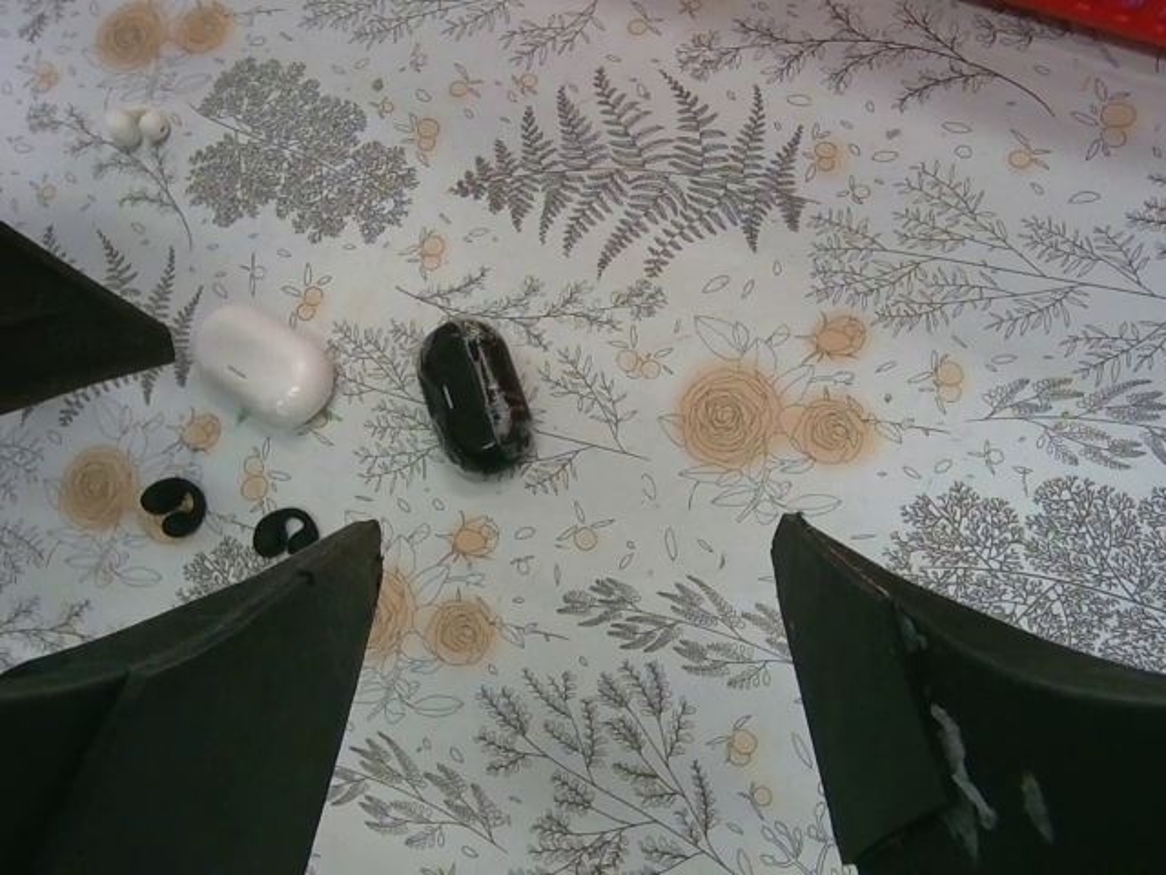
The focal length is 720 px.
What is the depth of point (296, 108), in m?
0.349
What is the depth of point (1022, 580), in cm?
26.9
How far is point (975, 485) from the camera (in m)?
0.277
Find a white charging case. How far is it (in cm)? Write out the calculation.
Position in the image: (248, 354)
Edge pixels: (202, 324), (323, 405)
Size in the image = √((323 − 202)² + (405 − 324)²) = 146 px
Real size ≈ 6.5 cm
Distance from the camera = focal length × real size ÷ size in the image = 720 × 6.5 ÷ 146 = 32.1 cm
